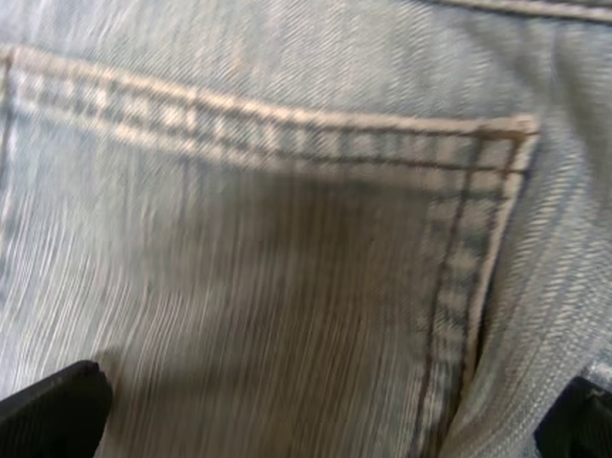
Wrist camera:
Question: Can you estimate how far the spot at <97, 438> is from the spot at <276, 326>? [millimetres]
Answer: 42

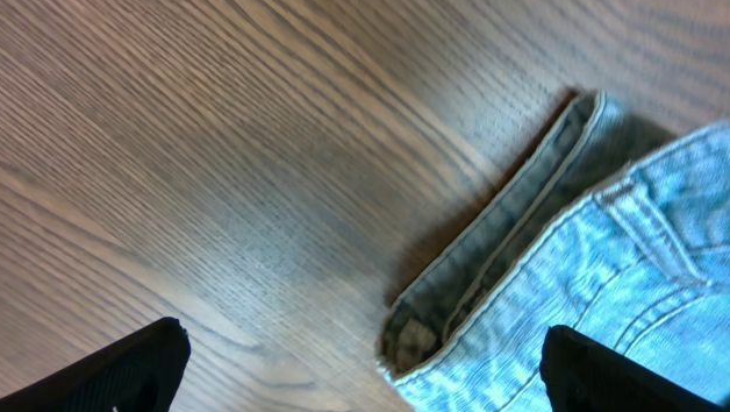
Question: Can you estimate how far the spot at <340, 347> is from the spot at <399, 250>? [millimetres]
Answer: 68

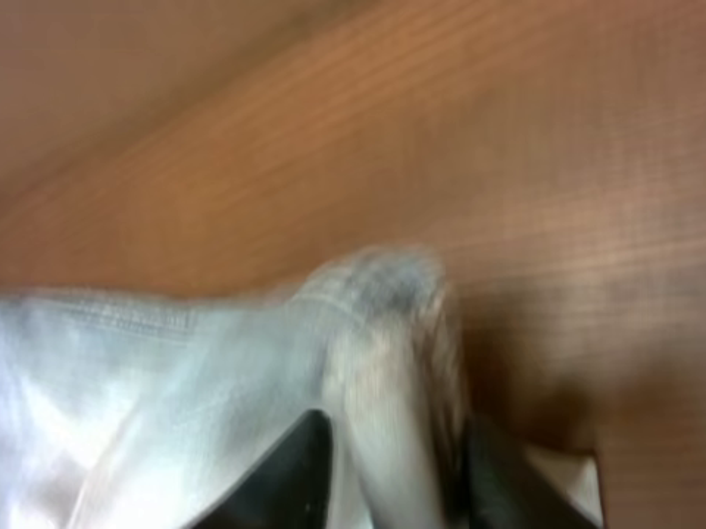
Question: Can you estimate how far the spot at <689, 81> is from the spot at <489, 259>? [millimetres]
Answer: 93

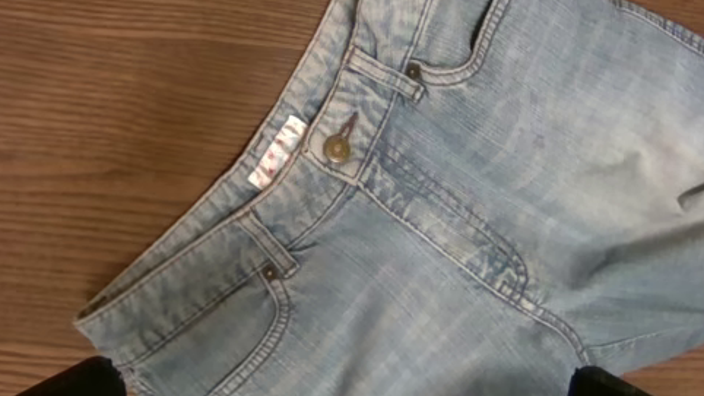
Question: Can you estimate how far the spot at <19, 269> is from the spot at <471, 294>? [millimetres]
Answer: 299

